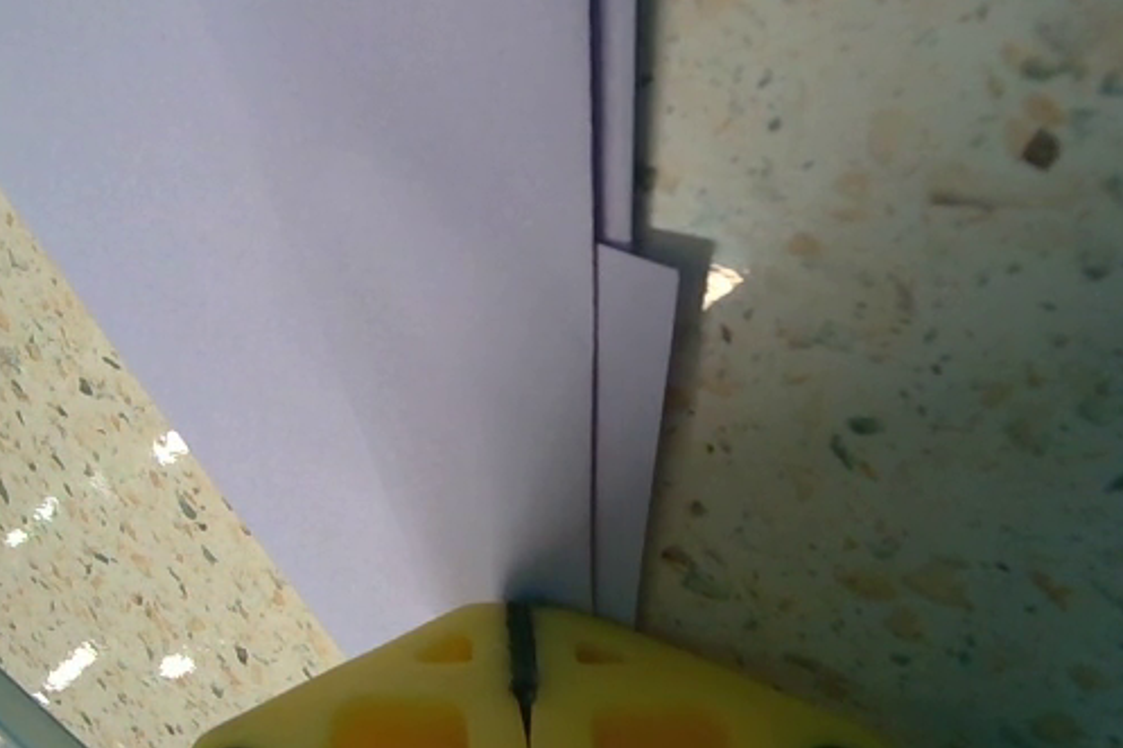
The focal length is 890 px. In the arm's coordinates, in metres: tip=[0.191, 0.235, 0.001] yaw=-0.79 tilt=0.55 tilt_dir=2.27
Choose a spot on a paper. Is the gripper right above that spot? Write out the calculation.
Paper: pixel (315, 111)
Spot straight below the gripper: (534, 650)
Gap right in the picture ≈ -0.021 m
Gap up in the picture ≈ 0.055 m
Picture right, in the arm's axes = (cos(yaw), sin(yaw)) = (cos(-0.79), sin(-0.79)) = (0.704, -0.710)
Picture up, in the arm's axes = (-sin(yaw), cos(yaw)) = (0.710, 0.704)
Move = gap right × picture right + gap up × picture up = -0.021 × (0.704, -0.710) + 0.055 × (0.710, 0.704) = (0.024, 0.054) m
Goal = tip + move = (0.191, 0.235) + (0.024, 0.054) = (0.215, 0.289) m
Distance to move = √(0.024² + 0.054²) = 0.059 m
Lined up (within 0.02 m)? 0.059 ≥ 0.02, so no
